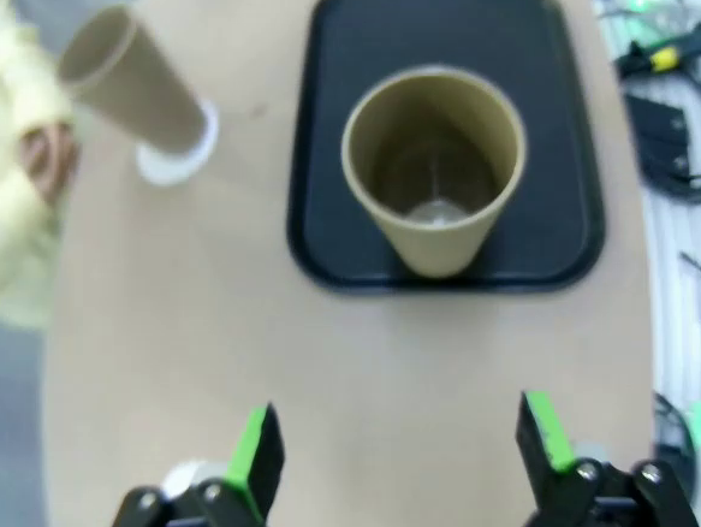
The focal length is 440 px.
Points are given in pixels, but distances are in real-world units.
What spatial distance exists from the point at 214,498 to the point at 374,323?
0.26m

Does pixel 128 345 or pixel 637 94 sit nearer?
pixel 128 345

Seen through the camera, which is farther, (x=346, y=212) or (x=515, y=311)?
(x=346, y=212)

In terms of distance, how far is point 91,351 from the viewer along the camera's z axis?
0.39m

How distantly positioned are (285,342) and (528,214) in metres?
0.22

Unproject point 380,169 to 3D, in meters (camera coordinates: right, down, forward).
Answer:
(0.019, -0.059, 0.268)

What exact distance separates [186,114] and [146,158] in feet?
0.28

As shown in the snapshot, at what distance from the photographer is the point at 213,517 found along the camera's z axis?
0.264ft

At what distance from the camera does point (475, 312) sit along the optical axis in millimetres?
330

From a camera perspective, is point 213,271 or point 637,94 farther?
point 637,94

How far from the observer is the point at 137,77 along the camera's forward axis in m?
0.29

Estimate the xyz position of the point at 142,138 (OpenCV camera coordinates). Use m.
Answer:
(-0.193, -0.115, 0.364)

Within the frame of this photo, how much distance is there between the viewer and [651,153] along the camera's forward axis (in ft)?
1.48

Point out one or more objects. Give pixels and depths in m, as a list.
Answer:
- tray cup (434, 175): 0.324 m

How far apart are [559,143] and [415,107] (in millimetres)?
185

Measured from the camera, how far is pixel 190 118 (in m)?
0.38

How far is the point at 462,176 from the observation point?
12.36 inches

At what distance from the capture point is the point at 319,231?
36.7 centimetres
